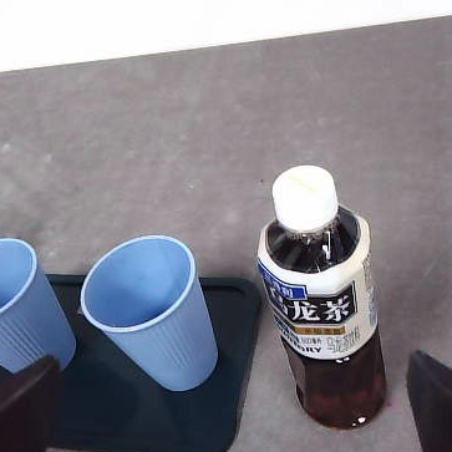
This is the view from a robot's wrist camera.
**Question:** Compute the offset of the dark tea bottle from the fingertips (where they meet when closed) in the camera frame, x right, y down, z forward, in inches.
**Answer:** (1.6, -1.0, 6.1)

